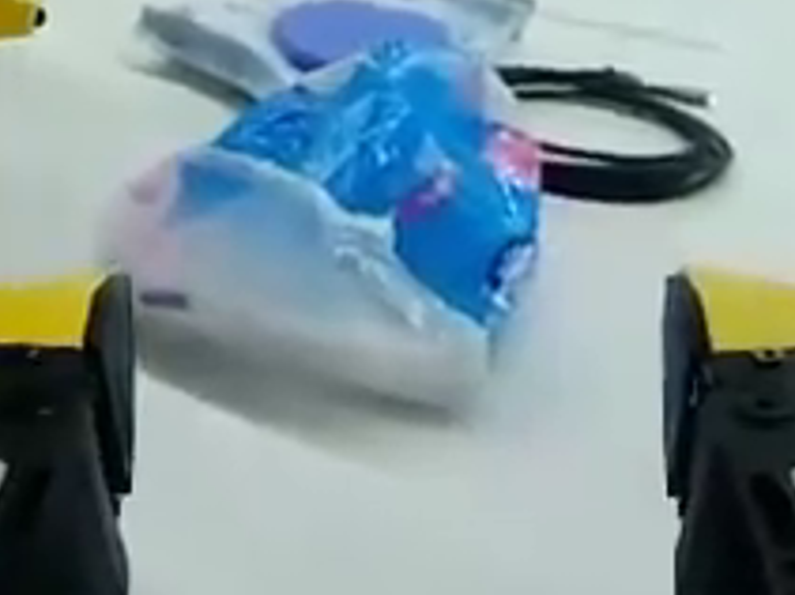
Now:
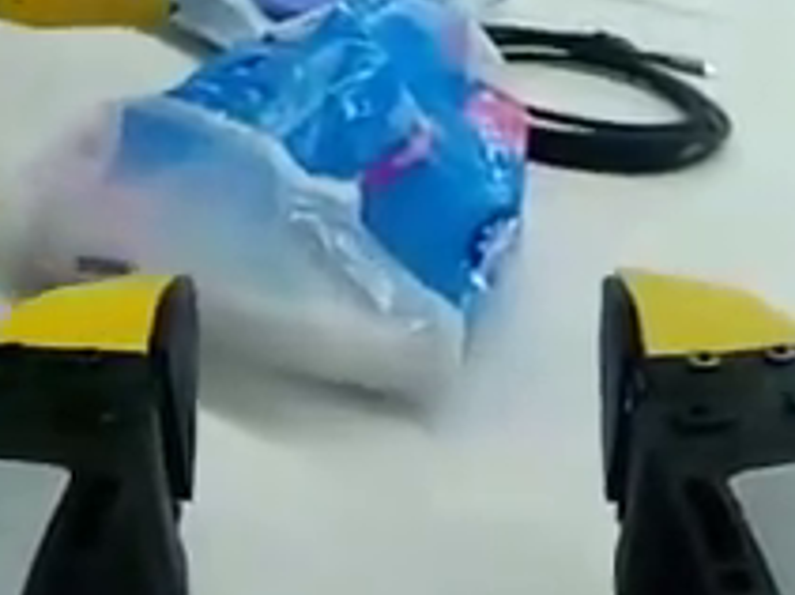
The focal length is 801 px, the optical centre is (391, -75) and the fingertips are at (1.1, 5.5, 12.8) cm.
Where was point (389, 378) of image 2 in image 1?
[425, 391]
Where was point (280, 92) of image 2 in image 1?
[319, 141]
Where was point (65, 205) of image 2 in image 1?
[130, 246]
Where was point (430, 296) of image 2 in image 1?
[457, 317]
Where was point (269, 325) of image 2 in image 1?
[319, 345]
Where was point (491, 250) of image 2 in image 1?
[509, 275]
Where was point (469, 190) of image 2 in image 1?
[488, 222]
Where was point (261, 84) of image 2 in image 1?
[302, 135]
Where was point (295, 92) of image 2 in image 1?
[332, 140]
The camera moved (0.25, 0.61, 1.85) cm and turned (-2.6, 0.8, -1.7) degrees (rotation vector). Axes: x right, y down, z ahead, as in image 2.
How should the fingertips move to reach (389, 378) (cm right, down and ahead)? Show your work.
Match in image 1: (425, 391)
Lens distortion: too large to triangulate
Depth by eye ≈ 13.6 cm
Right of the camera ≈ 0.0 cm
Down from the camera ≈ 8.7 cm
From the fingertips = (right, down, depth) - fingertips = (0.0, 8.7, 13.6) - (1.1, 5.5, 12.8) = (-1.1, 3.2, 0.8) cm
Is that point where the fingertips would close? no
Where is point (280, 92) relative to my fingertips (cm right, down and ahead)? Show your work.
Match in image 1: (319, 141)
Lens distortion: small
With the camera's turn undone = (319, 141) rotated by (2.6, -0.8, 1.7) degrees = (303, 100)
Parallax in x = 303 - 280 = 23 px
Pixels from centre = 303 - 391 = -88 px
Depth = (focal length · move right - pixels from centre · move ahead) / parallax = (801 · 0.25 - (-88) · 1.85) / 23 = (200.25 - (-162.8)) / 23 = 363.05 / 23 = 15.8 cm
Right of the camera = (x - centre x) · depth / focal length = (280 - 391) · 15.8 / 801 = -2.2 cm
Down from the camera = (y - centre y) · depth / focal length = (92 - (-75)) · 15.8 / 801 = 3.3 cm
From the fingertips = (right, down, depth) - fingertips = (-2.2, 3.3, 15.8) - (1.1, 5.5, 12.8) = (-3.3, -2.2, 3.0) cm
Is that point where the fingertips would close? no
